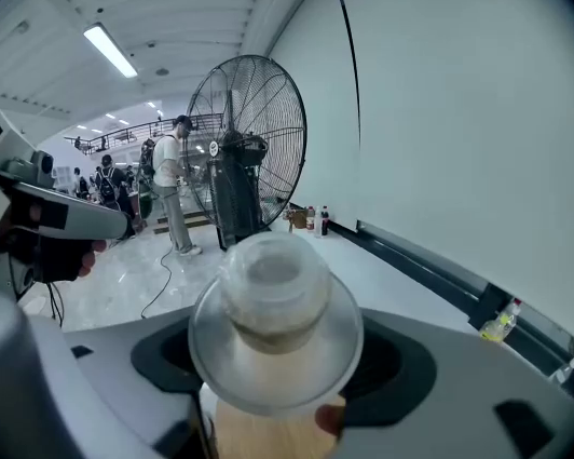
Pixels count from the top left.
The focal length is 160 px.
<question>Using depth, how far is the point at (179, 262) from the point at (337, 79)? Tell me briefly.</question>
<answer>Around 2.26m, point to point.</answer>
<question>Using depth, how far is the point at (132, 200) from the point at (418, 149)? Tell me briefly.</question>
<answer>Around 3.79m, point to point.</answer>
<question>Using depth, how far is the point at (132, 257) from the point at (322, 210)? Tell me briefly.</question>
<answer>Around 2.53m, point to point.</answer>
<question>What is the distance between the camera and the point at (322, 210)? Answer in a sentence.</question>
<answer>The depth is 1.26m.</answer>
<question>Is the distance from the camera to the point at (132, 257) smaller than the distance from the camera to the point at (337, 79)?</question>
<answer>no</answer>
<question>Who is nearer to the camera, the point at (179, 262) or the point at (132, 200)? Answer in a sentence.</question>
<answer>That would be the point at (179, 262).</answer>
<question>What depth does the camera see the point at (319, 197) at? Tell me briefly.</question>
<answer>Roughly 1.32m.</answer>
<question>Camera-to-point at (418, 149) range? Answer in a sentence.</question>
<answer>That's 0.54m.</answer>
